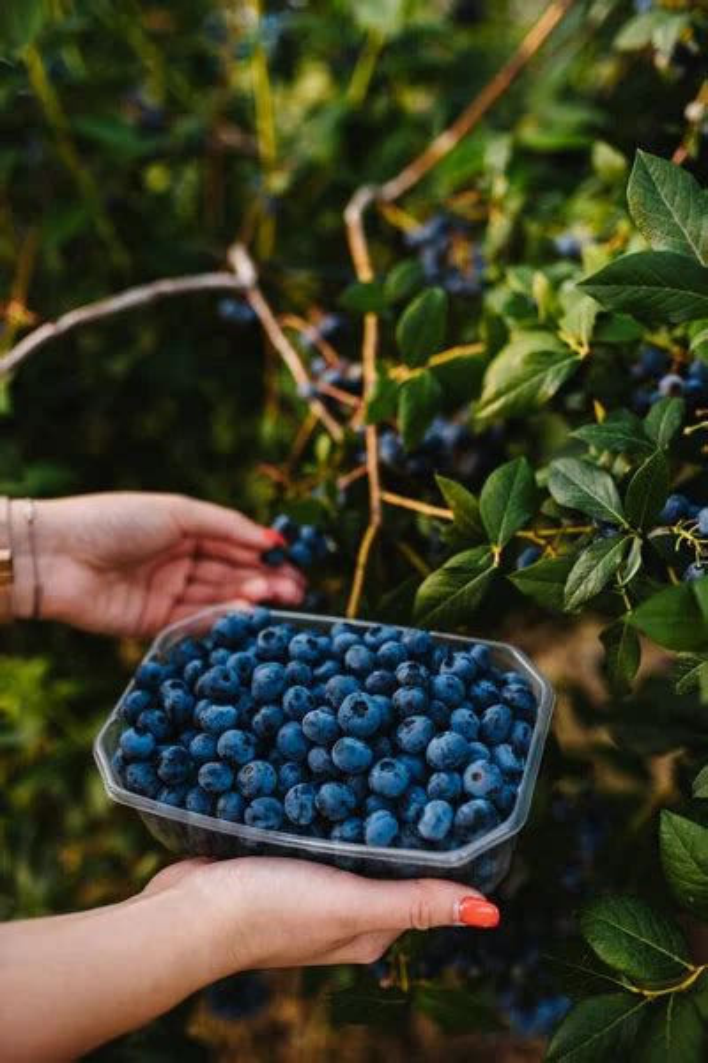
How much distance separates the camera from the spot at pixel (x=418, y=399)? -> 68.7 centimeters.
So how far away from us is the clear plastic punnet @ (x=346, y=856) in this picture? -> 56.3 centimeters.
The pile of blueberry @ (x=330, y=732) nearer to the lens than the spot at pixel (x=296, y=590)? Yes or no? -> Yes.
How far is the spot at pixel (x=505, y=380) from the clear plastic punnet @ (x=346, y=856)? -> 23.3 centimeters.
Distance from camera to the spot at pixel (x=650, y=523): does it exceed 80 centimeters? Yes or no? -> No.
